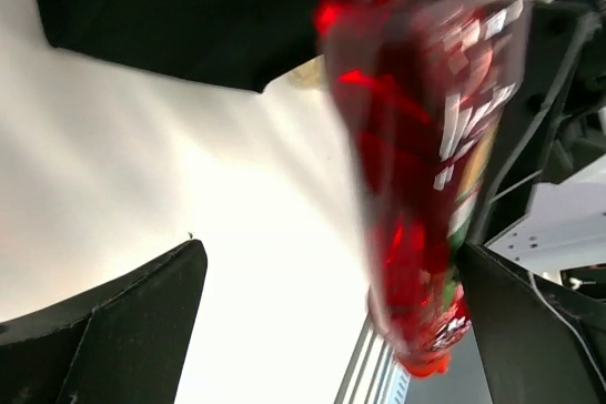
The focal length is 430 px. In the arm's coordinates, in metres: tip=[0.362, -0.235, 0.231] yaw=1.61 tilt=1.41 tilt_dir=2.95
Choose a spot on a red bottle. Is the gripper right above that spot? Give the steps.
Red bottle: pixel (422, 28)
Going straight down, the gripper lands at: (333, 252)
Gap right in the image: about -0.047 m, after correcting for the viewing angle (in raw pixels, the point is right of the landing spot)
Gap up in the image: about 0.031 m
Image right, in the arm's axes = (cos(yaw), sin(yaw)) = (cos(1.61), sin(1.61)) = (-0.039, 0.999)
Image up, in the arm's axes = (-sin(yaw), cos(yaw)) = (-0.999, -0.039)
Move = gap right * image right + gap up * image up = -0.047 * (-0.039, 0.999) + 0.031 * (-0.999, -0.039) = (-0.029, -0.048) m
New position = tip + move = (0.362, -0.235) + (-0.029, -0.048) = (0.333, -0.283) m
Length of the move = sqrt((-0.029)^2 + (-0.048)^2) = 0.056 m
Lined up (within 0.02 m)? 0.056 >= 0.02, so no
